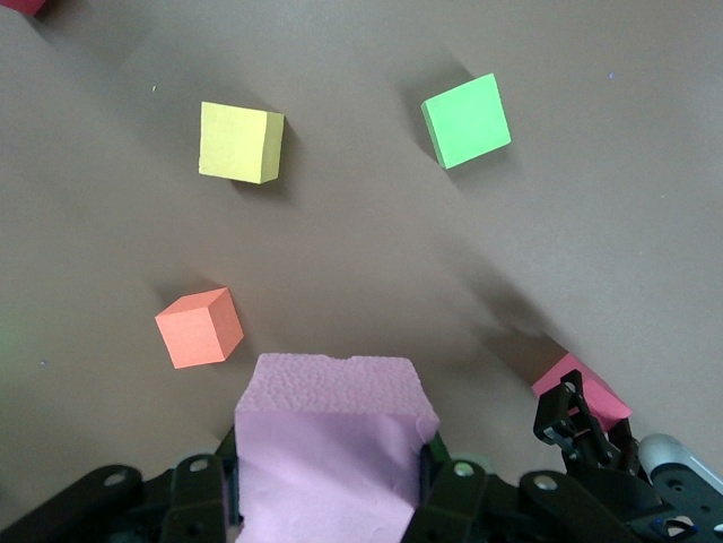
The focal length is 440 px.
[INFO] the inner orange cube at (199,326) physical width (centimeters): 8
[INFO] nearer the camera, the held pale pink cube at (328,437) or the inner orange cube at (199,326): held pale pink cube
[INFO] distance from the held pale pink cube at (328,437) to the inner orange cube at (199,326) (centimeters): 36
